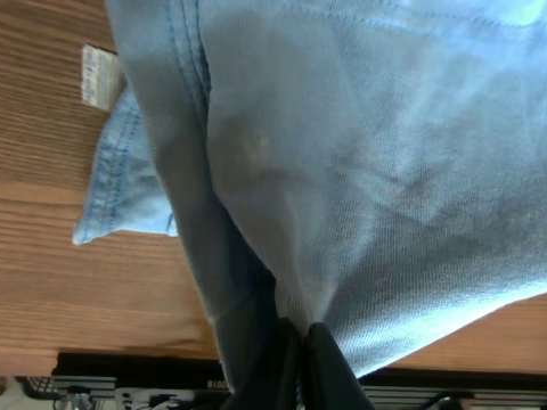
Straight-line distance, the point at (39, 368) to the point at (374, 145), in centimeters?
Roughly 37.3 centimeters in a straight line.
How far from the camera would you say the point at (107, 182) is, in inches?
6.3 inches, roughly.
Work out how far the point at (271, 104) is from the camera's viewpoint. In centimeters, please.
That's 14.0 centimeters.
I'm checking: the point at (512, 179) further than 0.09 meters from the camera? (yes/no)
yes
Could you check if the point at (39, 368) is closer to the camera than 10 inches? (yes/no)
no
